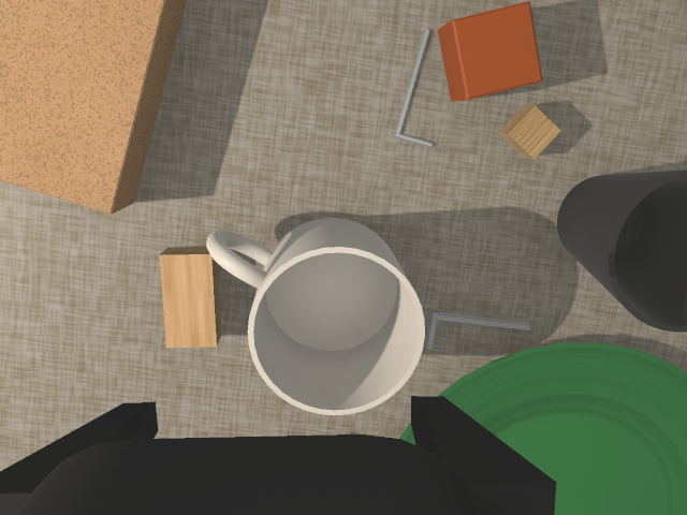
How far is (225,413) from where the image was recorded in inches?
17.07

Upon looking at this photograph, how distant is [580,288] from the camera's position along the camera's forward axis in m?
0.43

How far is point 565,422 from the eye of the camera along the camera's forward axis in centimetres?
44.3

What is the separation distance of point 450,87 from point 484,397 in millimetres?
200

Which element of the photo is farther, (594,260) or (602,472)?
(602,472)

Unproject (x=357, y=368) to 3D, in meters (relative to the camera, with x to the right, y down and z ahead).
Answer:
(0.009, 0.067, 0.387)

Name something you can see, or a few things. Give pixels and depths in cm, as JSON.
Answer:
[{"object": "cup", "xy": [670, 243], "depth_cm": 38.8}, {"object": "block", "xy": [190, 297], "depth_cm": 39.1}, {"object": "hex key", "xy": [409, 97], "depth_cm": 39.1}, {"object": "cube", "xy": [490, 52], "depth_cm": 34.9}, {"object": "box", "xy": [74, 97], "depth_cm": 33.8}, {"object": "mug", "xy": [327, 314], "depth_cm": 41.8}]

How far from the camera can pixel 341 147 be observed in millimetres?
399

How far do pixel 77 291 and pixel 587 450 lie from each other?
1.179ft

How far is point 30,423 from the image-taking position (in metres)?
0.43

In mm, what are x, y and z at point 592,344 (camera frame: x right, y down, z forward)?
(160, 56, 417)

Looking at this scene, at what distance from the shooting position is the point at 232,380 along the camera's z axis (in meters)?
0.43

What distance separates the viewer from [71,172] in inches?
13.64

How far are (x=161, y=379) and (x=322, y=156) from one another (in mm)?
182

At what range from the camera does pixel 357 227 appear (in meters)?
0.39

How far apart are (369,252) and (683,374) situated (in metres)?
0.25

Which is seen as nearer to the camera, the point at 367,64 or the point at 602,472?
the point at 367,64
